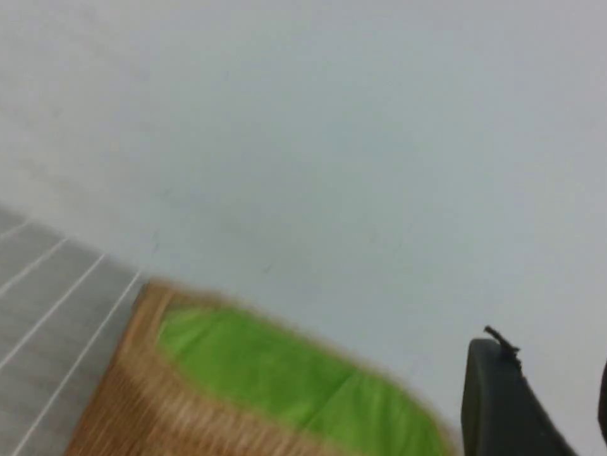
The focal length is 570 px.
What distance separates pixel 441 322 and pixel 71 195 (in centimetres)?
52.1

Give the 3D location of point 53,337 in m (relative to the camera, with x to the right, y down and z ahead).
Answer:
(-0.225, 0.099, 0.530)

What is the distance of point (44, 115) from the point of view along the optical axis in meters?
0.726

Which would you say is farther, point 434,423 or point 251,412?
point 434,423

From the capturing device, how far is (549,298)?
770mm

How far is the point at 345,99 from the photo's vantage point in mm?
697

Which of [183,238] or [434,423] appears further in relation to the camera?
[183,238]

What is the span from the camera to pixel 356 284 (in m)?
0.780

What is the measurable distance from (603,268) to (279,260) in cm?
43.5

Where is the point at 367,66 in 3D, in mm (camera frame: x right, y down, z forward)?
(77, -193, 682)

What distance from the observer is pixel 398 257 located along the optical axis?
763 mm

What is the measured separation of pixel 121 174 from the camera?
744 mm

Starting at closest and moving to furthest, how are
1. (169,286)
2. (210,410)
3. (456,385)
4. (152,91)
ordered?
(210,410), (169,286), (152,91), (456,385)

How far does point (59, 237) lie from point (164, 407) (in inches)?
19.42

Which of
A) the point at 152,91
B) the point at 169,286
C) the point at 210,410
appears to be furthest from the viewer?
the point at 152,91

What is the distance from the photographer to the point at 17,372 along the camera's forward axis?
1.517 ft

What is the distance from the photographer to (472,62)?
674 millimetres

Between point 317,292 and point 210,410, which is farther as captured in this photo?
point 317,292

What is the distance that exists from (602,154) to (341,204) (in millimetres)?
332

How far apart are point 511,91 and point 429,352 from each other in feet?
1.226

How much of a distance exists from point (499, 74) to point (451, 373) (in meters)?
0.422

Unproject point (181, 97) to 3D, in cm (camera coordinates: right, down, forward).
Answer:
(-14.8, -15.8, 70.9)

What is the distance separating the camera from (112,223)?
76.3cm
